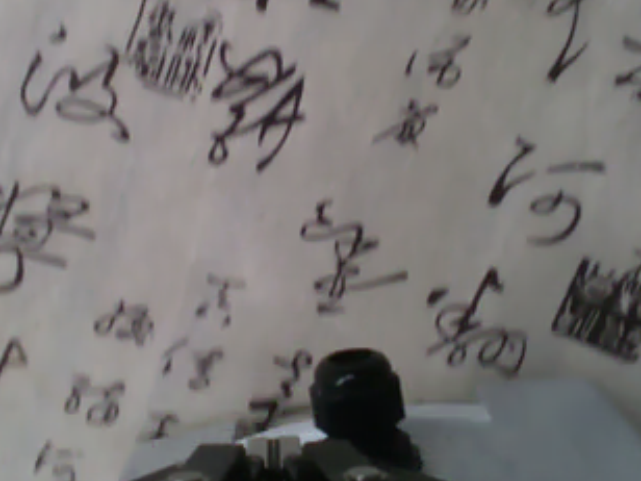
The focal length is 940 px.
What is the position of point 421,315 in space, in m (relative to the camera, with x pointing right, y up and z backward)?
(0.035, -0.026, -0.327)

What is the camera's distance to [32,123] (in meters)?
0.31

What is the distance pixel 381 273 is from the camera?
1.061 ft

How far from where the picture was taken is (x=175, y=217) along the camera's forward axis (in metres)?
0.32

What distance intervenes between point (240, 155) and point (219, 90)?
0.074 feet

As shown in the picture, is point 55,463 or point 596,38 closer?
point 596,38

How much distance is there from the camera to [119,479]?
33.4cm

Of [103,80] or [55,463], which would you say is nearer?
[103,80]

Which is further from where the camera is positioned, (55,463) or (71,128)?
(55,463)

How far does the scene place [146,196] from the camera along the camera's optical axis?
316 mm

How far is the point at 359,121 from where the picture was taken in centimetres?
31.1

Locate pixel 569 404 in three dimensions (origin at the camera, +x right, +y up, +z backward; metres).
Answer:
(0.082, -0.054, -0.316)

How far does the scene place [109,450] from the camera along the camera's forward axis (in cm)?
33.8

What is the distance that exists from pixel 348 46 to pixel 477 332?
108mm

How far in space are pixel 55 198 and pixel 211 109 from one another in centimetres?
6.2

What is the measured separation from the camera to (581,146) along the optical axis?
0.31 metres

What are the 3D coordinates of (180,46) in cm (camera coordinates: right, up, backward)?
(-4.6, 6.4, -30.6)

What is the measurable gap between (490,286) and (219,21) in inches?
5.03

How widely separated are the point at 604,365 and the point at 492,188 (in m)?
0.07

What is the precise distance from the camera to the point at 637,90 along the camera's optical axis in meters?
0.31

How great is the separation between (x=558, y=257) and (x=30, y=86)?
0.613 feet
